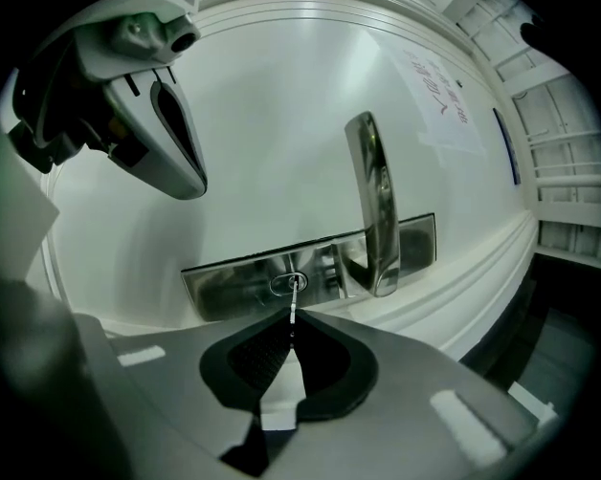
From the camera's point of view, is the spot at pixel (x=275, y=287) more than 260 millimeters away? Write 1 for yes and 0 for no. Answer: 0
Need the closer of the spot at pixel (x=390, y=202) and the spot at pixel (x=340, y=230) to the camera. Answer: the spot at pixel (x=390, y=202)
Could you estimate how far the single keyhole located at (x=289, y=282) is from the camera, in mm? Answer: 142 millimeters
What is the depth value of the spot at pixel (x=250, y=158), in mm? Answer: 135 millimeters
